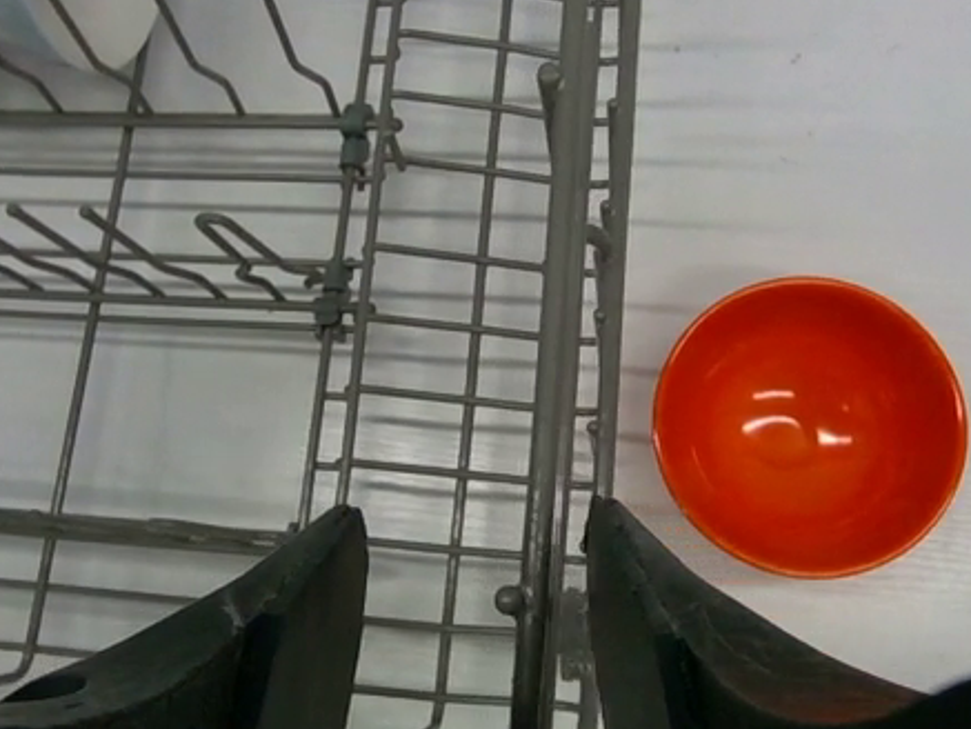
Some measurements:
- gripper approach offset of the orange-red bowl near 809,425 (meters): 0.137
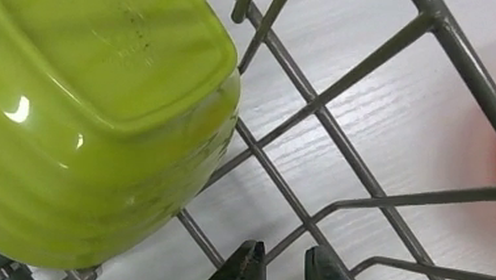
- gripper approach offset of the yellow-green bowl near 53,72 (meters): 0.014
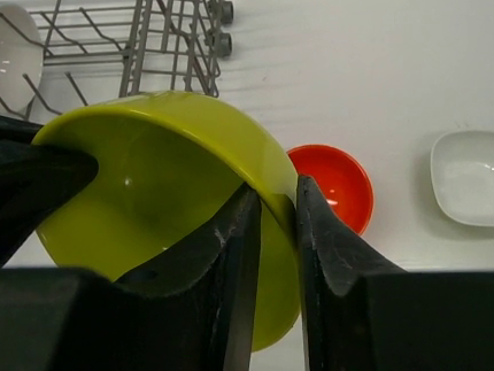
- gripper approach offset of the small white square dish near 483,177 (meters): 0.190
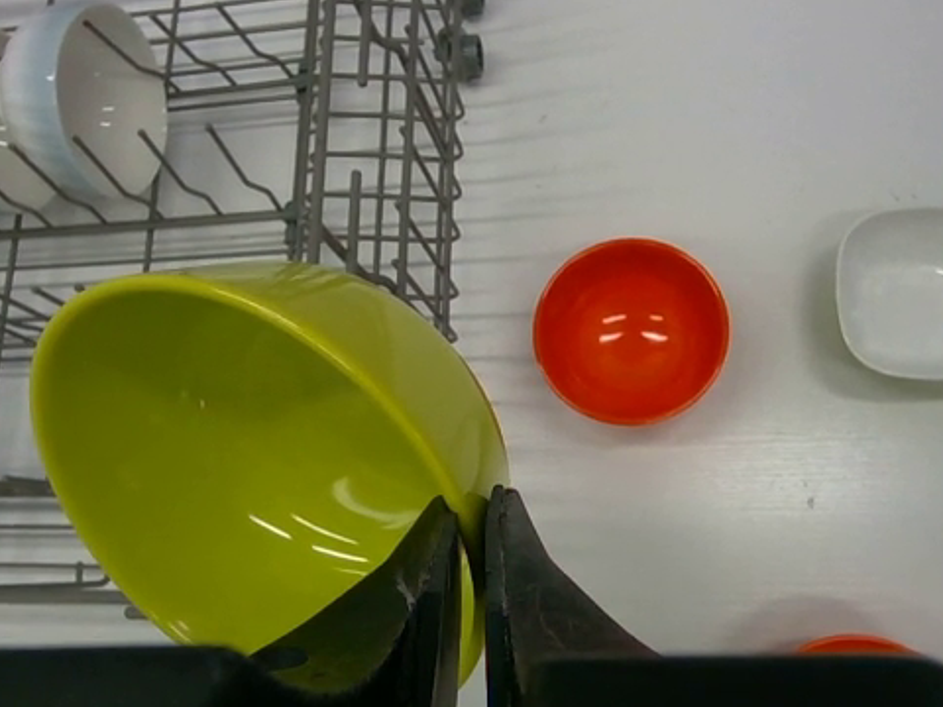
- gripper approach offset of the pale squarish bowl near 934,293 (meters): 0.267
